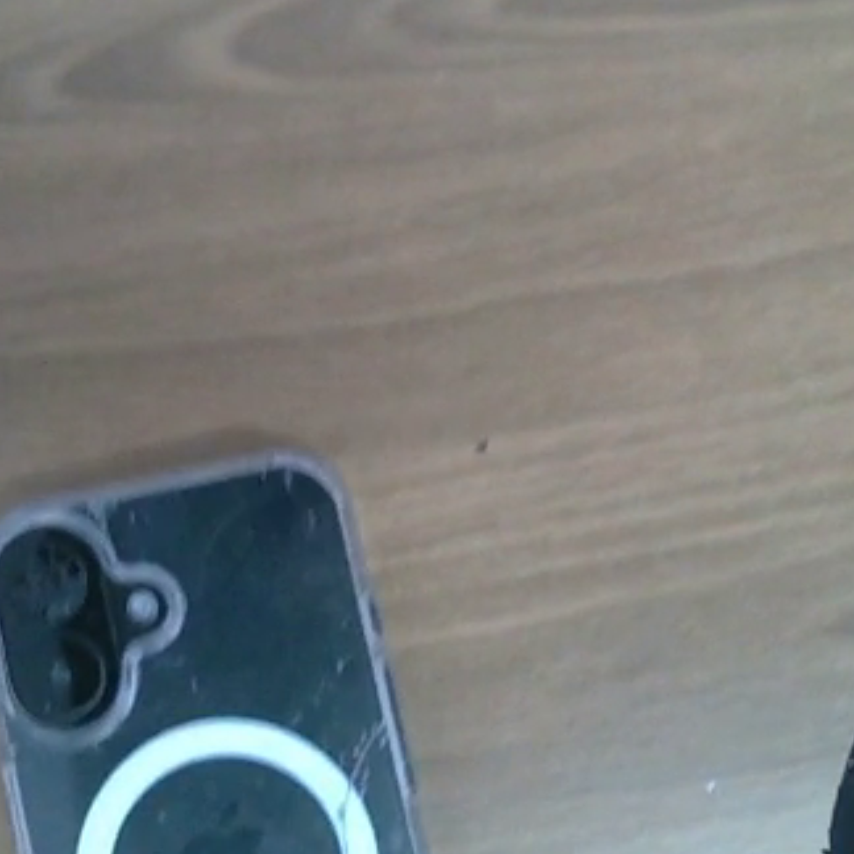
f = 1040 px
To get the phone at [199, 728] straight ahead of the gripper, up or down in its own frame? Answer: down
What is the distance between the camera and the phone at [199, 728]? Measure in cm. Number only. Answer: 19.6
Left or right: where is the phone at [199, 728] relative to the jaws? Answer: left
